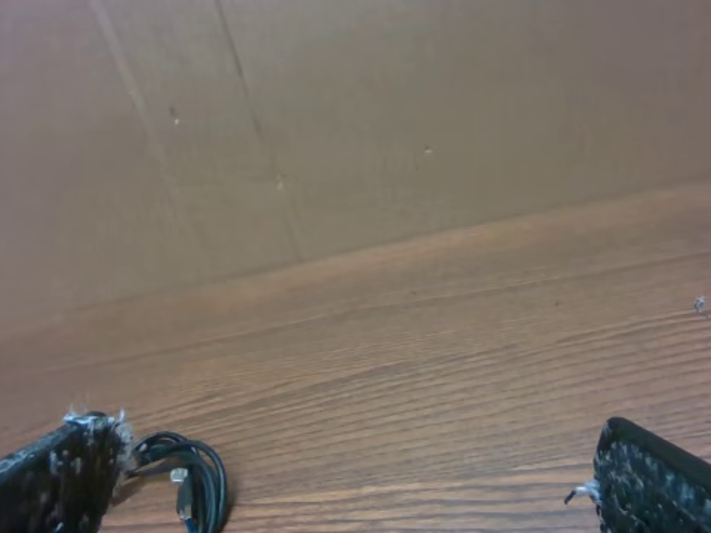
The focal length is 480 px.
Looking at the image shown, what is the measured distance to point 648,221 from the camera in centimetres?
50.6

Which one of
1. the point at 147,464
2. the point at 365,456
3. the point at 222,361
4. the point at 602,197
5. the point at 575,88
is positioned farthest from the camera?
the point at 602,197

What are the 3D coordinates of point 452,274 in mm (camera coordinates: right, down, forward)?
(105, 9, 517)

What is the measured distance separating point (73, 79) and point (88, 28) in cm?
6.4

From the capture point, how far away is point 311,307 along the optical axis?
21.30 inches

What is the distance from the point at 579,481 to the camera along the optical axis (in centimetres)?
26.9

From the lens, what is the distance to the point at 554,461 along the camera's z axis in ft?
0.933

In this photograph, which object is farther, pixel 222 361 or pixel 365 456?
pixel 222 361

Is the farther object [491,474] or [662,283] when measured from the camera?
[662,283]

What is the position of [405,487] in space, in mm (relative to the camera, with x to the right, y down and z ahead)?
(31, 138, 298)

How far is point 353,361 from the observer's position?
42.9 centimetres

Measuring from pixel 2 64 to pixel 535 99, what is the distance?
2.090 feet

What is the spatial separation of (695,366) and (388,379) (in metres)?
0.217

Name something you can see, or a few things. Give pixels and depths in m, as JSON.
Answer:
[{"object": "coil", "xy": [185, 477], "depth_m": 0.348}]

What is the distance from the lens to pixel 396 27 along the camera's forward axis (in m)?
0.528

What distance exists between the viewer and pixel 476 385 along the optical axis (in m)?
0.360

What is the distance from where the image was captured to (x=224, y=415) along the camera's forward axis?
1.345 feet

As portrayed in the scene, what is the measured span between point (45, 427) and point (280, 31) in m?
0.480
